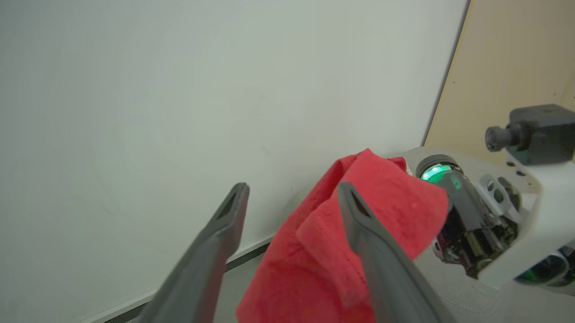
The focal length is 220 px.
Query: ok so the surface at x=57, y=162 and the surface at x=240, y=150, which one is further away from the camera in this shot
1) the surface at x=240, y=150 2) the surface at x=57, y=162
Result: 1) the surface at x=240, y=150
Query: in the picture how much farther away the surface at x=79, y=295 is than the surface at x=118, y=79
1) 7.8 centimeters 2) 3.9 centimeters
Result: 1) 7.8 centimeters
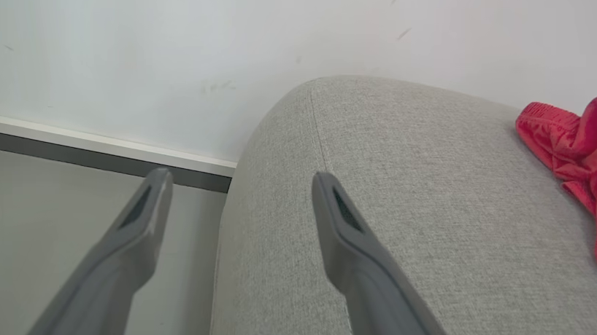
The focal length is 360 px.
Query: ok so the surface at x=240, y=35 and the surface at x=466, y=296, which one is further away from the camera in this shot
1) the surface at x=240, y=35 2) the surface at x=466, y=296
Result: 1) the surface at x=240, y=35
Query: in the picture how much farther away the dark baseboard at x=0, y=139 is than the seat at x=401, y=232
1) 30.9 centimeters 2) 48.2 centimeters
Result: 1) 30.9 centimeters
